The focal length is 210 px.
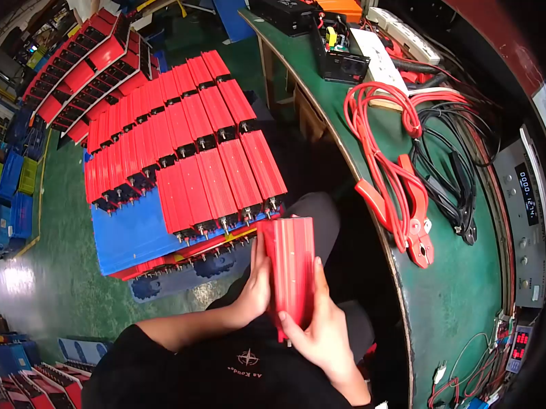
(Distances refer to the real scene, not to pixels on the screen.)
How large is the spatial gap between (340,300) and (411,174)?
896mm

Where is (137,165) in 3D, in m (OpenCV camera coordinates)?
(-0.435, -0.128, 0.568)

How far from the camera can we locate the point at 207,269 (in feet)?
3.218

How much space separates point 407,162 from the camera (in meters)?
0.329

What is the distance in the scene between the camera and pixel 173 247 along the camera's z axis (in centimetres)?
65.4

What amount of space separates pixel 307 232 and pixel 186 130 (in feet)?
1.631

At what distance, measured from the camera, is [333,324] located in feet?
0.847

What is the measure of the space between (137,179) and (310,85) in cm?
59.9

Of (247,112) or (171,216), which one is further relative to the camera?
(247,112)

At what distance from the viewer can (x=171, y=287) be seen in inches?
38.13

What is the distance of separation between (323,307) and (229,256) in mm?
868

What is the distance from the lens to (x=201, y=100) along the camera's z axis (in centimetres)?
61.0

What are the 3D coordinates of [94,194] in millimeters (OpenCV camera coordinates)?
(-642, -41, 556)

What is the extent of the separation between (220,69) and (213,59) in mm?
80

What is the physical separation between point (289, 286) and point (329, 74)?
44.5 centimetres

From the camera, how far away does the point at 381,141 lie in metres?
0.374

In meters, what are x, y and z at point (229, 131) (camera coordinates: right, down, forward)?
(-0.131, -0.228, 0.614)

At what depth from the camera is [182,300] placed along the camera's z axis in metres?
1.008

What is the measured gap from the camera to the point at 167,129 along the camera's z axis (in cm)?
59.3
